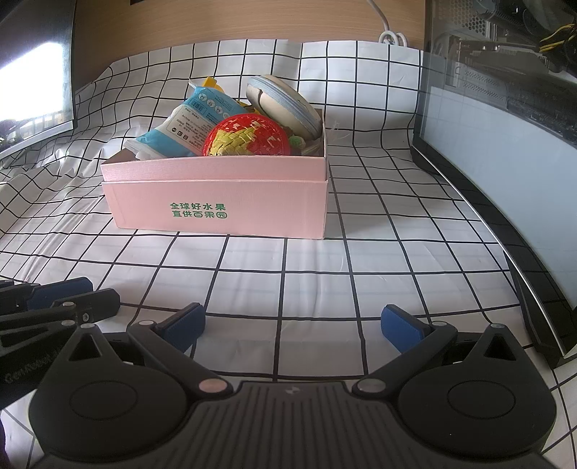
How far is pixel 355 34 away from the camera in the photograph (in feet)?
1.063

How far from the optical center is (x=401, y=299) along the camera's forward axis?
0.177 meters

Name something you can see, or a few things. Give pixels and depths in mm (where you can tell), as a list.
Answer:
- pink box (216, 201): 216 mm
- blue zipper (284, 101): 233 mm
- glass-sided computer case (505, 126)
- dark monitor (32, 72)
- blue-and-white packet (188, 122)

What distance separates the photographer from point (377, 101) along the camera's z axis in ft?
1.192

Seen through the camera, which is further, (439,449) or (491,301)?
(491,301)

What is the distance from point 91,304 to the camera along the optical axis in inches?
4.83

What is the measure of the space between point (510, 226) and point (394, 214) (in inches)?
4.72

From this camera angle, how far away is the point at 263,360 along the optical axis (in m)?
0.145

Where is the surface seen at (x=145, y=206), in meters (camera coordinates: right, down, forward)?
(-0.126, -0.044, 0.226)

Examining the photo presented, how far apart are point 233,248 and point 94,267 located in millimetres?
131

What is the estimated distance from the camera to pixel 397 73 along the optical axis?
32.5 centimetres

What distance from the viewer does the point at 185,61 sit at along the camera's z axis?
1.216 feet

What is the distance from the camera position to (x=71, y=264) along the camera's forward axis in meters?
0.204

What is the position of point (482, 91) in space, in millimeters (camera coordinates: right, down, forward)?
(200, -163, 183)

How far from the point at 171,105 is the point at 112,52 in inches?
8.56

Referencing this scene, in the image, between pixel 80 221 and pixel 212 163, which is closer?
pixel 212 163

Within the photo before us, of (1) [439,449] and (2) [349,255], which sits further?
(2) [349,255]

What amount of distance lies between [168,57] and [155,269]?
16.34 inches
